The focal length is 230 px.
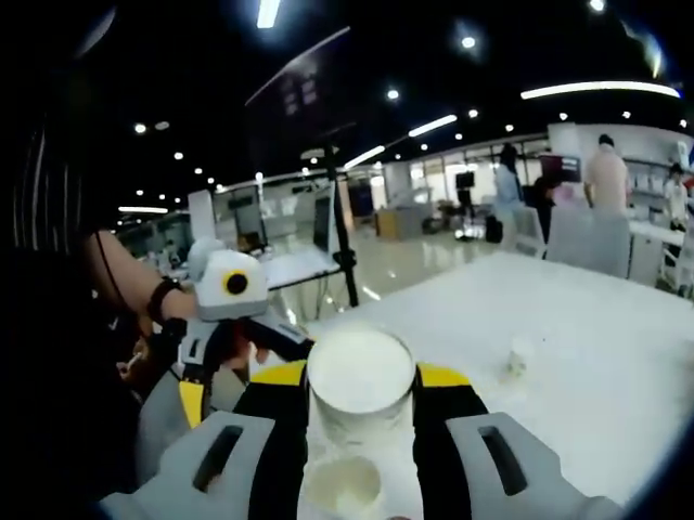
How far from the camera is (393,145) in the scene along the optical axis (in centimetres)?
487.8

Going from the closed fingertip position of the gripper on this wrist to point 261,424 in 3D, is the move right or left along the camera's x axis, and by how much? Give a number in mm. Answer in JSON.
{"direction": "left", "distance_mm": 41}

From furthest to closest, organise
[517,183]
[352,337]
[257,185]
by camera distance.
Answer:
[257,185]
[517,183]
[352,337]

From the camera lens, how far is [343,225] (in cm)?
80.5

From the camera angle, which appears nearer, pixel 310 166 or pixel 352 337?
pixel 352 337

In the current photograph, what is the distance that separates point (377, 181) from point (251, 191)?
3098 millimetres

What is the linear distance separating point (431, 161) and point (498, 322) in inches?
203.62

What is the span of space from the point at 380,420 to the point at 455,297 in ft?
2.187

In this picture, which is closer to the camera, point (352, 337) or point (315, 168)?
point (352, 337)

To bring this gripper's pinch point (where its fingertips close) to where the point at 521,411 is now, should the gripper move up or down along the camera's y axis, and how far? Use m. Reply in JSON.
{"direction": "down", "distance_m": 0.179}

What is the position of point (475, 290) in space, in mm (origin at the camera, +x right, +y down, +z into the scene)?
(389, 91, 696)

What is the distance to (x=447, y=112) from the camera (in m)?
3.497

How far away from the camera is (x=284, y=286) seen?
632 millimetres

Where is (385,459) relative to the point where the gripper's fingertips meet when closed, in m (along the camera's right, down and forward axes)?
(0.027, 0.222, 0.108)

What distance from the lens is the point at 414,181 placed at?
5024mm

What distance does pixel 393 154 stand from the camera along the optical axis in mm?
4947

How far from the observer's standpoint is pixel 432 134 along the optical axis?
4597 mm

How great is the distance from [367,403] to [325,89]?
2.270 ft

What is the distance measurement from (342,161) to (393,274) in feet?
10.589

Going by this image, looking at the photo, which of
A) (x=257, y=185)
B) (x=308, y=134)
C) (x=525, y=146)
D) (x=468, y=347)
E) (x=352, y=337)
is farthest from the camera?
(x=257, y=185)

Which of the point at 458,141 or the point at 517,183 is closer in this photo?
the point at 517,183

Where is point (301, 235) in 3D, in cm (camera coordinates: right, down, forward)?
(-130.1, -64.7, 517.4)

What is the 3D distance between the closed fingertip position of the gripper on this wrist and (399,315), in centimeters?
52.9

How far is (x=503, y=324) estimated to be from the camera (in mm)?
481

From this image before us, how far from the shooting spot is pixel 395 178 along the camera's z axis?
504.7cm

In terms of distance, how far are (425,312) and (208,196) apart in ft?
19.530

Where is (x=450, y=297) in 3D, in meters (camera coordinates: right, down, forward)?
(0.293, 0.107, 0.689)
